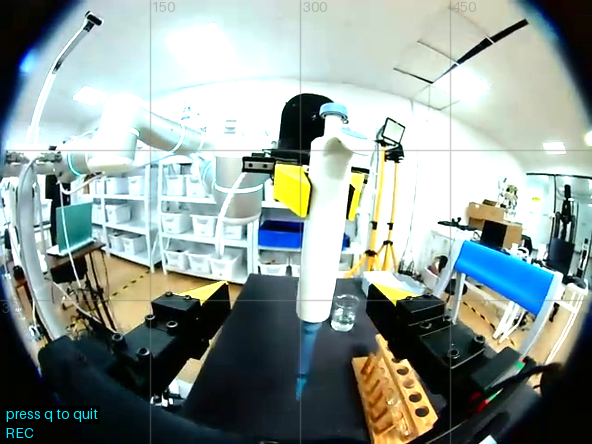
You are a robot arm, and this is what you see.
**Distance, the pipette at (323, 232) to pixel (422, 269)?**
Somewhere around 3.12 m.

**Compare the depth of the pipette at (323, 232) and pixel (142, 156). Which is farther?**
Pixel (142, 156).

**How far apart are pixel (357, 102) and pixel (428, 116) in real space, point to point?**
The distance is about 1.21 m.

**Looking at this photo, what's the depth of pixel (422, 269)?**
Somewhere near 2.49 m.

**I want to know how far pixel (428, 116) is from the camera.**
Around 2.23 m.

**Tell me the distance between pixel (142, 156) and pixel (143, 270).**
About 1.47 m apart.

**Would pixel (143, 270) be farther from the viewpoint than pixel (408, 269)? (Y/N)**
N

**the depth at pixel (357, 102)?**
Close to 2.21 m.

